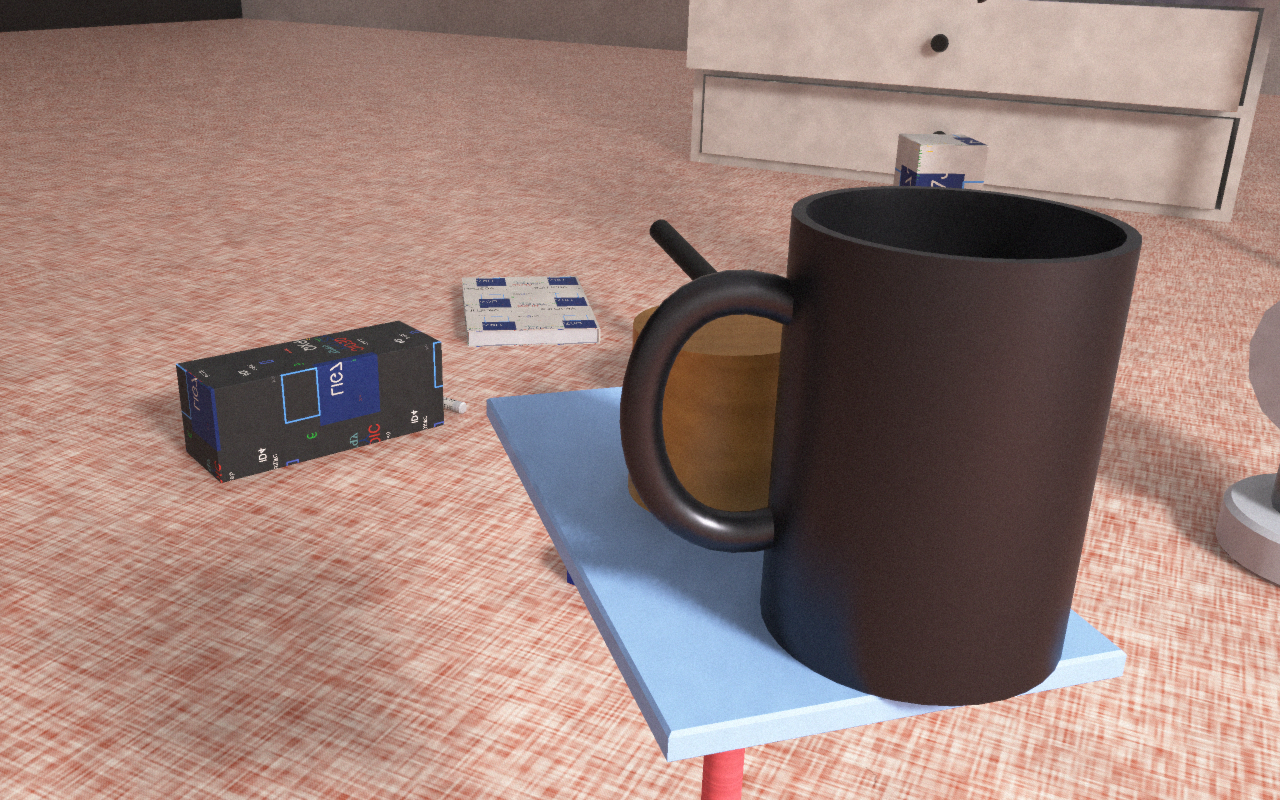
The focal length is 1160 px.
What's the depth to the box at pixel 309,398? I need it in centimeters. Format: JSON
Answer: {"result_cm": 87.6}
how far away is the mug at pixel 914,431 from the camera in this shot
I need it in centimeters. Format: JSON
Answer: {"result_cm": 23.5}
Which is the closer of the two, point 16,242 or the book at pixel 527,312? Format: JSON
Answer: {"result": "book at pixel 527,312"}
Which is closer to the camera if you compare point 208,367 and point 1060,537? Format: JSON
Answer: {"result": "point 1060,537"}
